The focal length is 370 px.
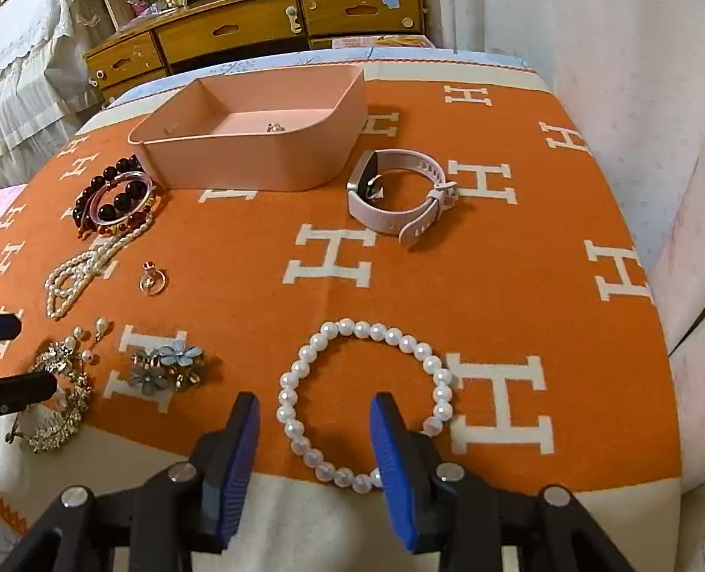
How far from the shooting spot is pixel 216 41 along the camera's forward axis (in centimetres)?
92.7

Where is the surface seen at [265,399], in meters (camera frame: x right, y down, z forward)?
(-0.038, 0.050, 0.154)

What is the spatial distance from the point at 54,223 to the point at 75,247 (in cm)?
7.8

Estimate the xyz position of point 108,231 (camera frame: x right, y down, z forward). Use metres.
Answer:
(-0.187, -0.045, 0.239)

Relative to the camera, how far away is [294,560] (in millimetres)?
110

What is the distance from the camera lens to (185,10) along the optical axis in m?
0.863

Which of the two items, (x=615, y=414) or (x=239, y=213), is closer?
(x=615, y=414)

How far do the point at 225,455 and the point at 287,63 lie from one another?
506 mm

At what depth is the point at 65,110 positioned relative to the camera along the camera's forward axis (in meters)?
0.994

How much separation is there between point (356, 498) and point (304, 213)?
16.7cm

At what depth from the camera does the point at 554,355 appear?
0.504ft

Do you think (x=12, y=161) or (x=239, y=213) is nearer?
(x=239, y=213)

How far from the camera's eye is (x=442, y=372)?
14.9 cm

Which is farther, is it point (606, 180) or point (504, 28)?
point (504, 28)

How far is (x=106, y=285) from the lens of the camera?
20.9 centimetres

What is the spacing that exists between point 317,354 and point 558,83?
382mm

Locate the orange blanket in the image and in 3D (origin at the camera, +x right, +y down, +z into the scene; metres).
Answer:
[253, 278], at (-0.055, -0.005, 0.199)

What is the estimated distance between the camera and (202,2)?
0.977 m

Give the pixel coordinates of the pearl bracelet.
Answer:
(364,404)
